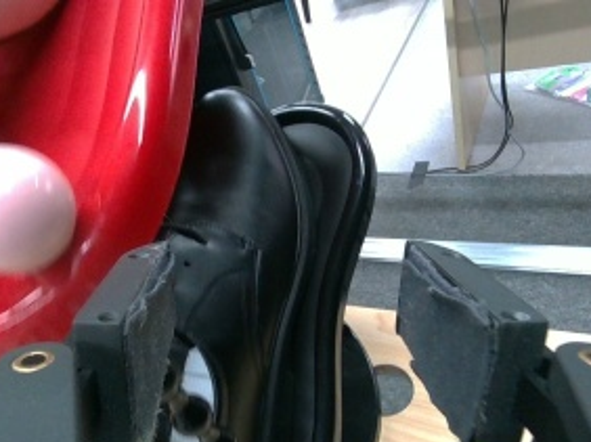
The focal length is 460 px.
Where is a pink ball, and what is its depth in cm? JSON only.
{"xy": [5, 206], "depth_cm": 10.4}
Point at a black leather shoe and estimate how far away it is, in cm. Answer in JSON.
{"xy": [248, 239], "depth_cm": 26.9}
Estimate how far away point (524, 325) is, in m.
0.067
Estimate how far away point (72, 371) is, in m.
0.064
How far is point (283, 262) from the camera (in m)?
0.280
